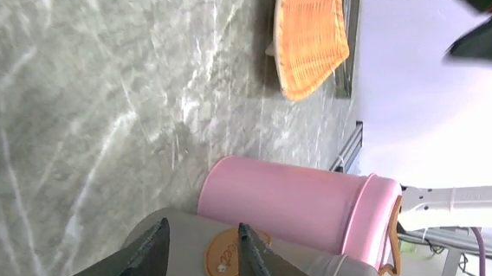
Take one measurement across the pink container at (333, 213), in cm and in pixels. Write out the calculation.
Actual size ~ 16.2 cm
Opposite edges: (211, 171), (388, 225)
Size in pixels = sqrt((388 - 211)**2 + (225 - 171)**2) = 185 px
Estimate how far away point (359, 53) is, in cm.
76.2
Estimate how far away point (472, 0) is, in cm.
25.9
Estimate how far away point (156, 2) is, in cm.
24.0
